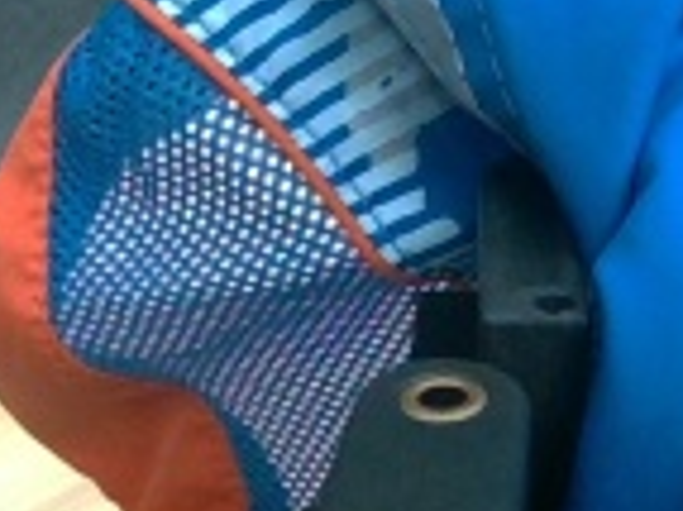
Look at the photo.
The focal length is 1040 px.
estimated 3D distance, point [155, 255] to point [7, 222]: 2.0 cm
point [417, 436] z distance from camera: 7.0 cm
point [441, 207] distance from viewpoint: 10.3 cm
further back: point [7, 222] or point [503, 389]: point [7, 222]
